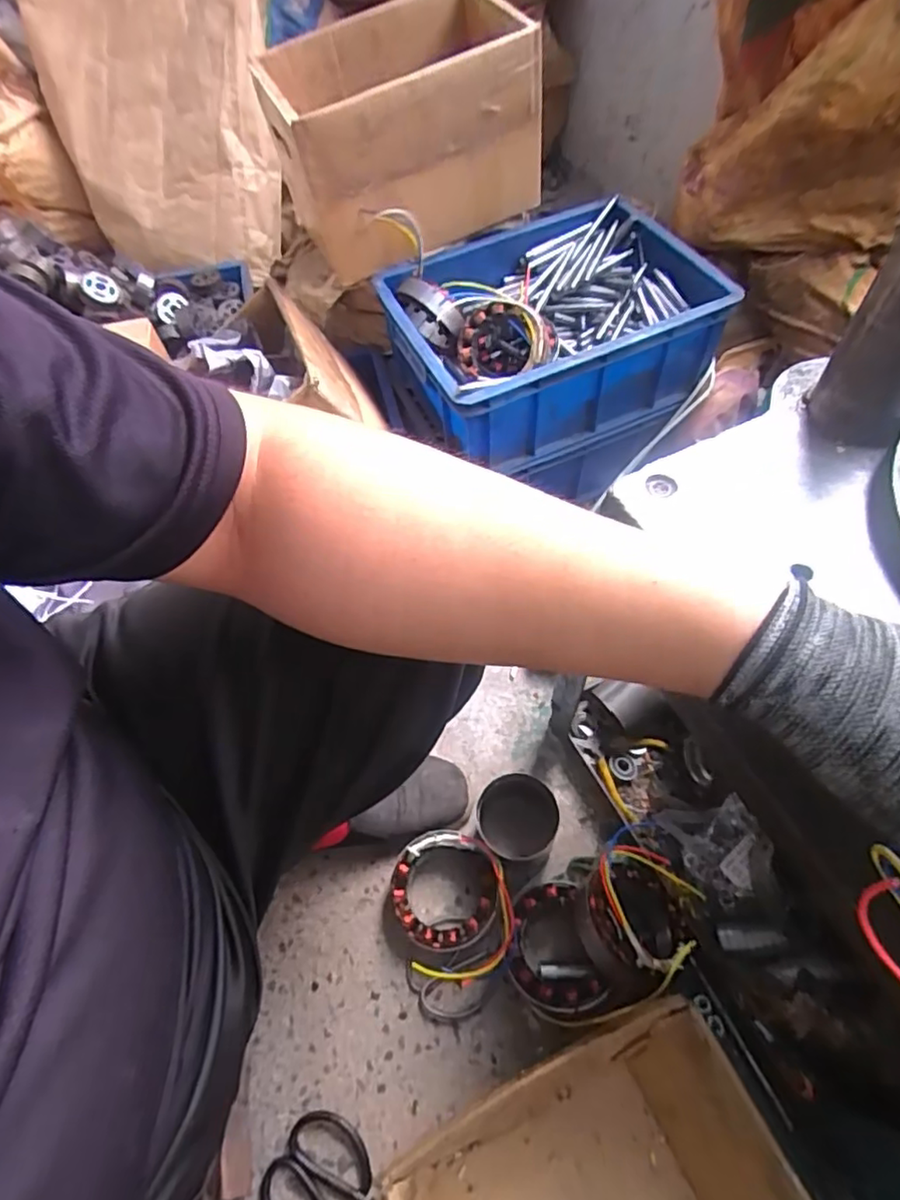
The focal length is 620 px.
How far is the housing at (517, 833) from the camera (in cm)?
68.7
